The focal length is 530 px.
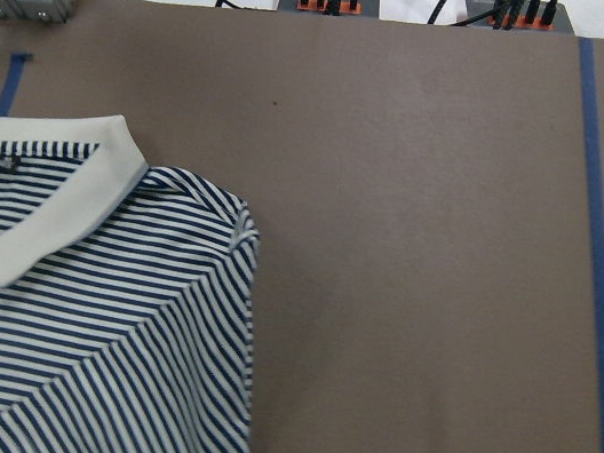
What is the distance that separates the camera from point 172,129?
357mm

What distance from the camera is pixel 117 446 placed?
292mm

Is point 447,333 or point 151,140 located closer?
point 447,333

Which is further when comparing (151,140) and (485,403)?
(151,140)

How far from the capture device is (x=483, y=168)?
0.348 m

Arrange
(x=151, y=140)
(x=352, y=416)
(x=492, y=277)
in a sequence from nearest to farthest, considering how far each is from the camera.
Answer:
(x=352, y=416)
(x=492, y=277)
(x=151, y=140)

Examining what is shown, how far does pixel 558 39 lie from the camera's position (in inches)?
14.95

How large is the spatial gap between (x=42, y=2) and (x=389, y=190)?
0.271 meters

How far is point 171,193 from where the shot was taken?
33.9 centimetres

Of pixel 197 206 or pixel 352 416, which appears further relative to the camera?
pixel 197 206

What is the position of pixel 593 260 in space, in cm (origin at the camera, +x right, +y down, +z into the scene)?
(18.0, 2.1, 32.8)

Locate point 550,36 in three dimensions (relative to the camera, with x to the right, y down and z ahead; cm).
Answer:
(18.1, -13.9, 38.1)

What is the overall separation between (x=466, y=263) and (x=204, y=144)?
0.186m

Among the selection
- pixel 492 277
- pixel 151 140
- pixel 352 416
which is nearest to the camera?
pixel 352 416

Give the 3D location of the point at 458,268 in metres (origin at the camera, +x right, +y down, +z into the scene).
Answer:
(0.096, 0.026, 0.326)

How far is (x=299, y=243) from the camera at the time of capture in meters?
0.332

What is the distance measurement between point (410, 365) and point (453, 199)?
109 millimetres

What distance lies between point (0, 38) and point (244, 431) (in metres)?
0.323

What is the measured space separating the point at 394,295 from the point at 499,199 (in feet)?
0.311

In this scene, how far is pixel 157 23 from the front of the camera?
384 mm

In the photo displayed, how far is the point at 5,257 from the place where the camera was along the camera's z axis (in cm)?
31.6

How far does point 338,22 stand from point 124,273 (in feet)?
0.763

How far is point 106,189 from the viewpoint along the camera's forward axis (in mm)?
330
